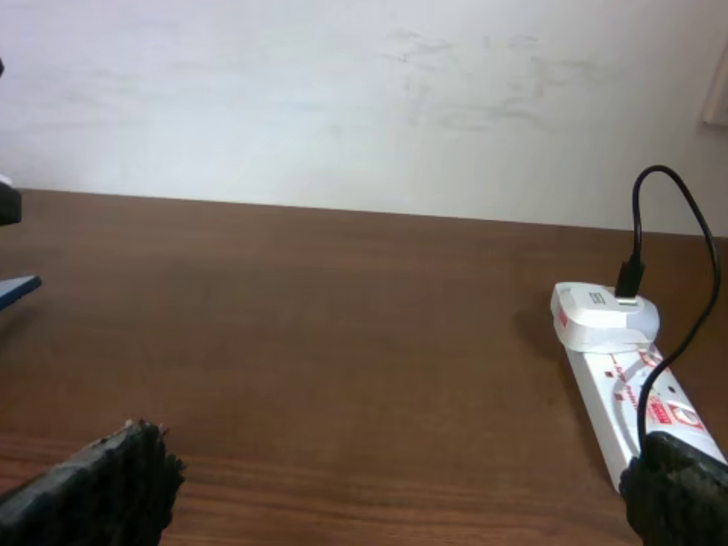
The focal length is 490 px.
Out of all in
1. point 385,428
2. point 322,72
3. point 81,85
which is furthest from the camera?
point 81,85

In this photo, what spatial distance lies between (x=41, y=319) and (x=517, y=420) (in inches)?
15.03

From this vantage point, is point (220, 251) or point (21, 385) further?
point (220, 251)

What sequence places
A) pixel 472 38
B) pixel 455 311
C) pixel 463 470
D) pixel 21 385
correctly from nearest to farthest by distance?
1. pixel 463 470
2. pixel 21 385
3. pixel 455 311
4. pixel 472 38

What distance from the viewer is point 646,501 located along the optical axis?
0.086 metres

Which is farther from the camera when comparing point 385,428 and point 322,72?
point 322,72

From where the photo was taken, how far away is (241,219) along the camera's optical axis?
1.969 ft

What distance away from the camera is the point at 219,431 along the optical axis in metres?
0.317

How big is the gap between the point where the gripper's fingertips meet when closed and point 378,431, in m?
0.234

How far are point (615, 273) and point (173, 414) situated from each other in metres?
0.438

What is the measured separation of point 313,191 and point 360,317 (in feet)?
0.824

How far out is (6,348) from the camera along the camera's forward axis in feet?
1.274

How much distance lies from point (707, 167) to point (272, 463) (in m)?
0.588

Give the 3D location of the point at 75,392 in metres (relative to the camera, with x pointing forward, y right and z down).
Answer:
(0.347, -0.193, 0.080)

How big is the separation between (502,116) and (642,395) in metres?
0.366

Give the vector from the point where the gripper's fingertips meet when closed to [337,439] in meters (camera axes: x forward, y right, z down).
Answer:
(0.218, -0.024, 0.070)

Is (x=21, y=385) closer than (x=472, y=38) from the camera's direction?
Yes

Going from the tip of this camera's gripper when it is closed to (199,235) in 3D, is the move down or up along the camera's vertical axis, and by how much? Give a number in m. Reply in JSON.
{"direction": "up", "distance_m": 0.076}

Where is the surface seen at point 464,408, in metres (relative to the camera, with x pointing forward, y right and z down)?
(0.336, 0.070, 0.094)

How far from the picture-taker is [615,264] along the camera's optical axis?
0.521 meters

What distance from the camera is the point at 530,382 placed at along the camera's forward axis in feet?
1.171

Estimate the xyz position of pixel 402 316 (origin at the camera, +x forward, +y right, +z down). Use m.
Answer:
(0.430, 0.035, 0.038)

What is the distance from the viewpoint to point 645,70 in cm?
51.6

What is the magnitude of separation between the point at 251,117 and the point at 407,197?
208 mm

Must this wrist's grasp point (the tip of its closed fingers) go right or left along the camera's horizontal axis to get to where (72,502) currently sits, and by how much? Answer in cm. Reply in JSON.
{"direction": "left", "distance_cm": 4.9}

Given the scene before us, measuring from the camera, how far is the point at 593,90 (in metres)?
0.532

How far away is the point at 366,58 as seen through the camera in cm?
54.3
